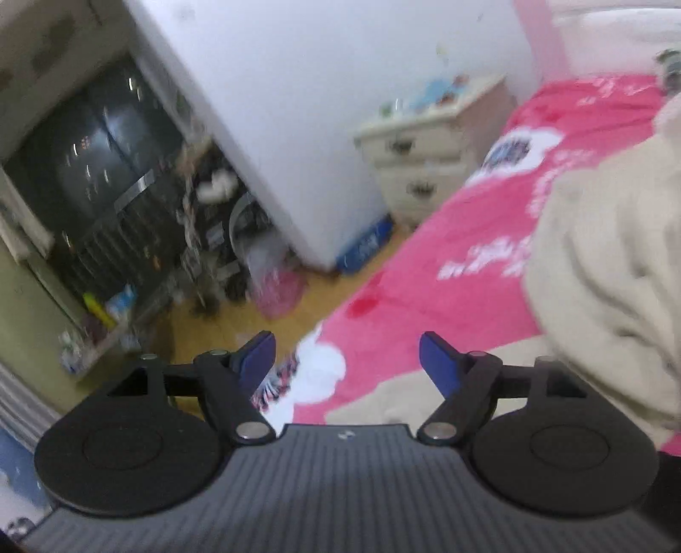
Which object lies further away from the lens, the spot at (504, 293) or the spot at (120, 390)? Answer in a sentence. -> In this photo, of the spot at (504, 293) and the spot at (120, 390), the more distant one is the spot at (504, 293).
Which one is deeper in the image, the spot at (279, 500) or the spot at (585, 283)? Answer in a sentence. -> As for the spot at (585, 283) and the spot at (279, 500), the farther away is the spot at (585, 283).
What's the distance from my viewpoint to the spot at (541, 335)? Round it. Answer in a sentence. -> The spot at (541, 335) has a depth from the camera of 25 centimeters.
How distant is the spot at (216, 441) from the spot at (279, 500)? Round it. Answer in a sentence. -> distance from the spot at (279, 500) to the spot at (216, 441) is roughly 2 centimeters
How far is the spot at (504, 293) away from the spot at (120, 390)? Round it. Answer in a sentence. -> The estimated distance from the spot at (120, 390) to the spot at (504, 293) is 37 centimeters.
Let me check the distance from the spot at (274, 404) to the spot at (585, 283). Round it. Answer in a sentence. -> The spot at (274, 404) and the spot at (585, 283) are 39 centimeters apart.
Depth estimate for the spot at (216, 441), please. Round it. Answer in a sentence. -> Seen from the camera, the spot at (216, 441) lies at a depth of 5 centimeters.
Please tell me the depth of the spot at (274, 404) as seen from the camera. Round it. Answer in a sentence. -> Relative to the camera, the spot at (274, 404) sits at a depth of 40 centimeters.
